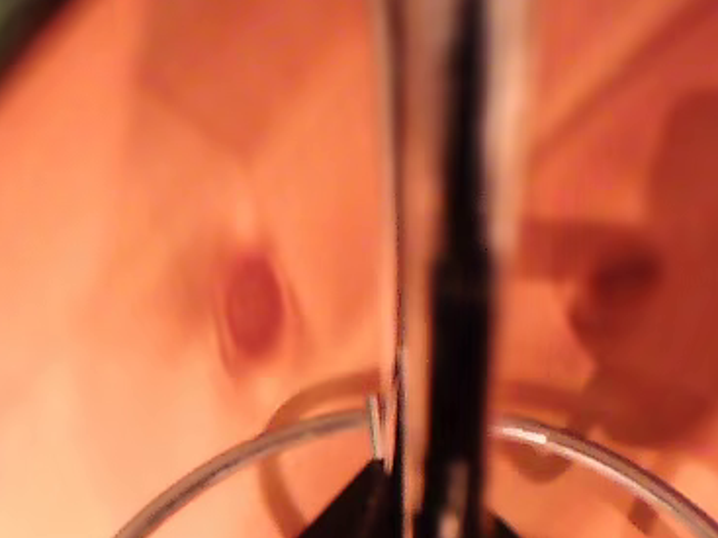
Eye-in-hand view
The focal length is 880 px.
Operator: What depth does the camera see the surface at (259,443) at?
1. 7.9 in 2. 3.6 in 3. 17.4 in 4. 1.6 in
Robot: 1
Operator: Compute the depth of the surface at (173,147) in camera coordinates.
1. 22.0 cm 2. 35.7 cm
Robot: 1
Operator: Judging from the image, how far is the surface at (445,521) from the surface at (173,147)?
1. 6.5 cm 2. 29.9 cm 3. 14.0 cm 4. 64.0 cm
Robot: 3
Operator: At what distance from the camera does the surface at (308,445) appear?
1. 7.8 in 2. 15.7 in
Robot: 1
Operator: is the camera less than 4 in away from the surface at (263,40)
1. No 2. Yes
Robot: 1
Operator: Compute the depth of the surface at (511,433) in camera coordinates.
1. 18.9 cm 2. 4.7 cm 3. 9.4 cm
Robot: 1
